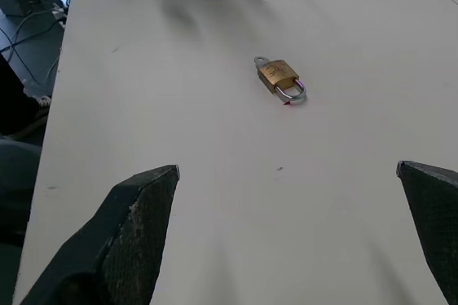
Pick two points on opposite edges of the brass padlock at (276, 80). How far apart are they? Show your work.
Physical size ~ 2.4 cm
Edges: (268, 89), (290, 67)
Size in the image = sqrt((290 - 268)**2 + (89 - 67)**2) = 31 px
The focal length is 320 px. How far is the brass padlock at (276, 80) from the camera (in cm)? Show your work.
Depth = focal length * physical size / size in the image = 320 * 2.4 / 31 = 24.8 cm
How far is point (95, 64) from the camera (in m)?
0.26
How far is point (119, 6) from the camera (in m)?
0.31
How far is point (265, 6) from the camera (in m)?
0.31
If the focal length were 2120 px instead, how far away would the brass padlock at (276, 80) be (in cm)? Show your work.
Depth = focal length * physical size / size in the image = 2120 * 2.4 / 31 = 164.1 cm
